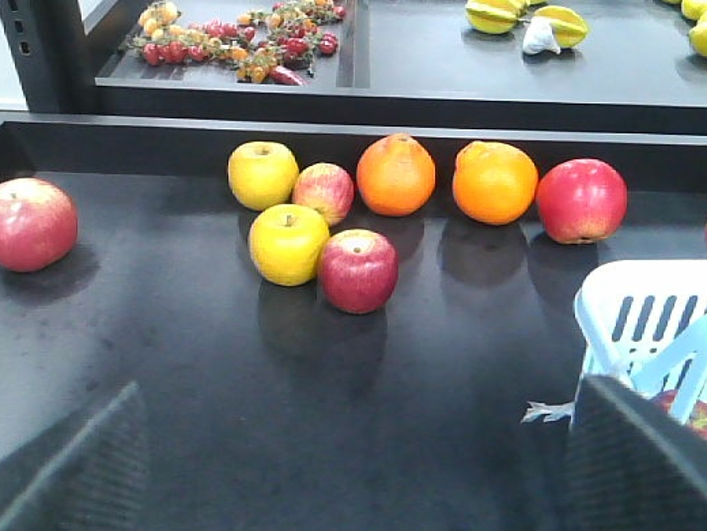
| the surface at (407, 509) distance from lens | 19.1 in |
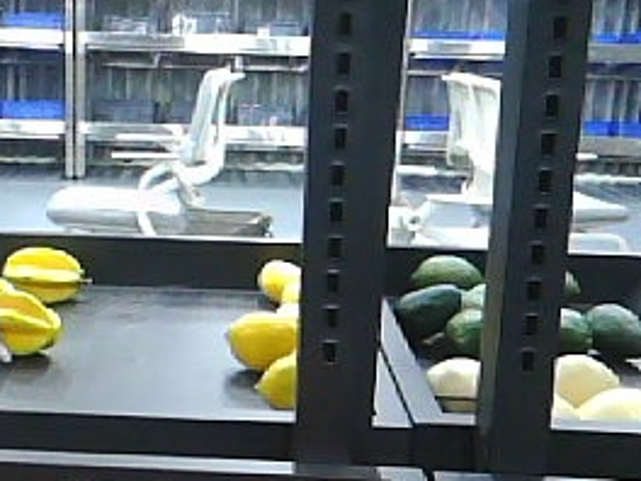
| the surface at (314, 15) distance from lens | 30.3 in |
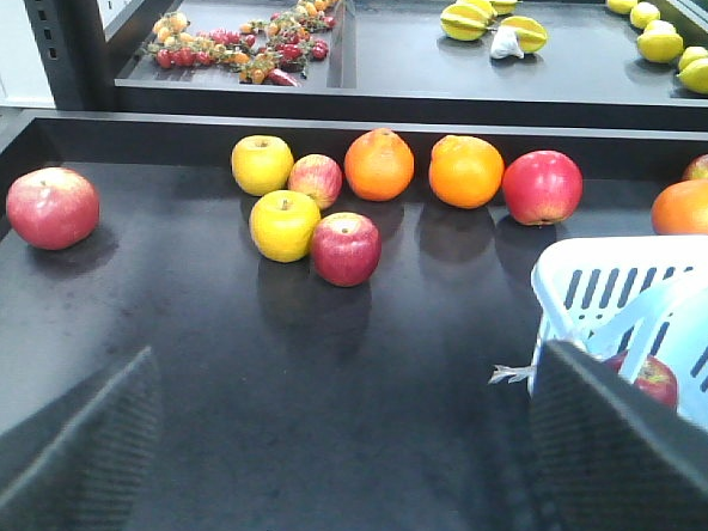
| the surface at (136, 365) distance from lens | 4.4 in |
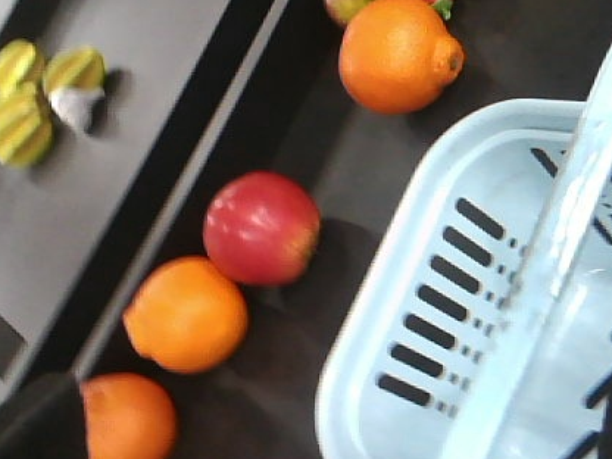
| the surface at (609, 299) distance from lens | 16.3 in |
